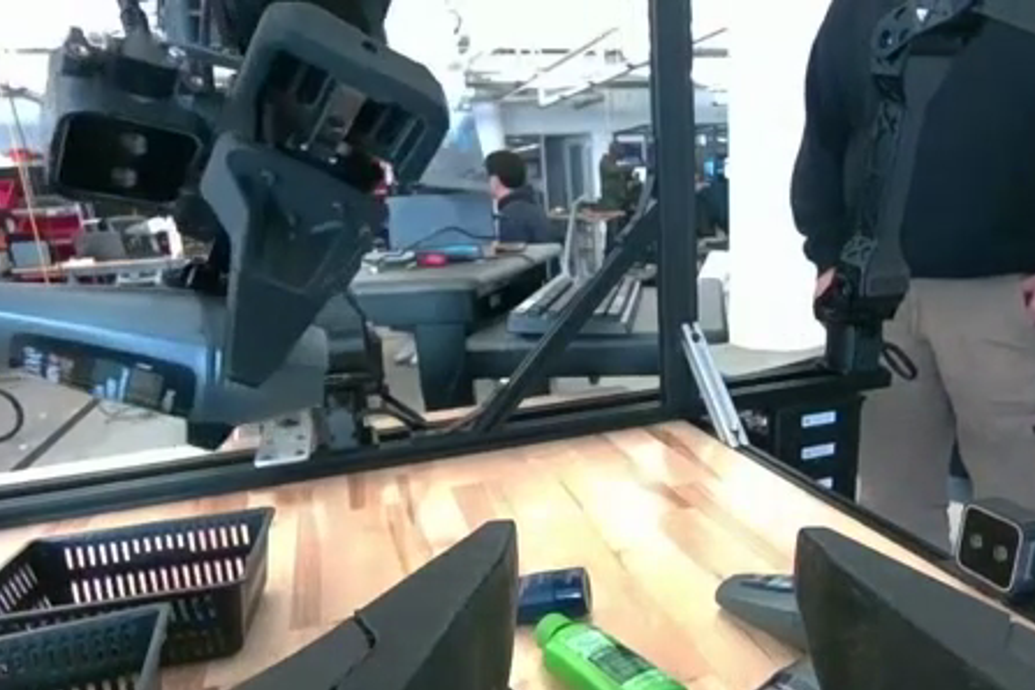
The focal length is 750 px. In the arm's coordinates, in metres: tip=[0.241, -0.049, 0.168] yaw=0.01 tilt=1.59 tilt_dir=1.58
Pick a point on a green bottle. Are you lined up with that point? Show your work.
Green bottle: at (607, 672)
Going straight down, the gripper lands: below the image
Offset right in the image ≈ -0.009 m
Offset up in the image ≈ 0.215 m
Image right, in the arm's axes = (cos(yaw), sin(yaw)) = (cos(0.01), sin(0.01)) = (1.000, 0.010)
Image up, in the arm's axes = (-sin(yaw), cos(yaw)) = (-0.010, 1.000)
Move = offset right × image right + offset up × image up = -0.009 × (1.000, 0.010) + 0.215 × (-0.010, 1.000) = (-0.011, 0.215) m
Goal = tip + move = (0.241, -0.049) + (-0.011, 0.215) = (0.230, 0.166) m
Distance to move = √((-0.011)² + 0.215²) = 0.215 m
Lined up (within 0.02 m)? 0.215 ≥ 0.02, so no
